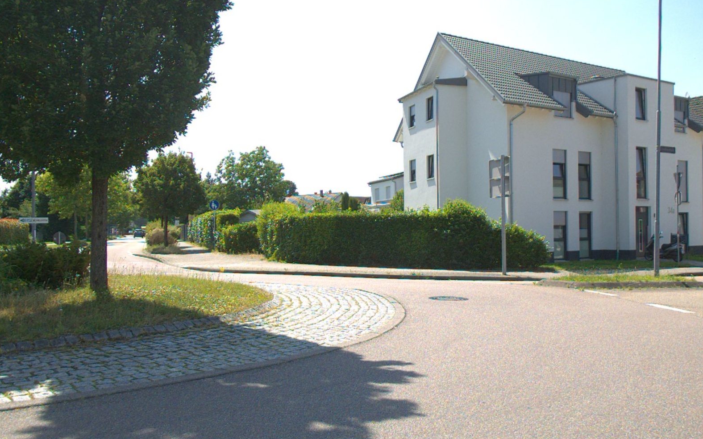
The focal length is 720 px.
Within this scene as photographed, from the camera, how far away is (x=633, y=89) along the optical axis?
34728 mm

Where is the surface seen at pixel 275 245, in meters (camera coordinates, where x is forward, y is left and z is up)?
(33.83, 3.54, -1.17)

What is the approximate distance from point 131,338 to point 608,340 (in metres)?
6.01

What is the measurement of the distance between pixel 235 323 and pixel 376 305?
3345 millimetres

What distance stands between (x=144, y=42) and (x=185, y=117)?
134 centimetres

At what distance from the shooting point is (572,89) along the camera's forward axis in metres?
34.5

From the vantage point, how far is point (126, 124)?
10079mm

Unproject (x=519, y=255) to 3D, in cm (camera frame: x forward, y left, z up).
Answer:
(2753, -645, -131)

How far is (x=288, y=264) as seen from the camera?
29.6 meters

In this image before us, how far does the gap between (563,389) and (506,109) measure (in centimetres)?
2666

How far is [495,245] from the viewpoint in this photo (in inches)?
1074

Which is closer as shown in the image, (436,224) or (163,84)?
(163,84)

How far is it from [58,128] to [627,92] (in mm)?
30578

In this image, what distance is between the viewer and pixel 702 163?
41.3 m

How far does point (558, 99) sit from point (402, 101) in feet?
30.6

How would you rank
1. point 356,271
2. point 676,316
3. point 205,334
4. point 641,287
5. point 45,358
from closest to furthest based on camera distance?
point 45,358, point 205,334, point 676,316, point 641,287, point 356,271

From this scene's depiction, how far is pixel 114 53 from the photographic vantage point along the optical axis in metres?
9.80

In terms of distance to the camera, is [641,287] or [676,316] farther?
[641,287]

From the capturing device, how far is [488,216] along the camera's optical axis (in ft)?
110

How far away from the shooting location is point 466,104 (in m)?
35.7

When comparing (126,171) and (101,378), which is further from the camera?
(126,171)

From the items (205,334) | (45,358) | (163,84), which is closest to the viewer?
(45,358)

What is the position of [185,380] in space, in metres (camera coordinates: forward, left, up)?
(6.61, 1.51, -1.40)
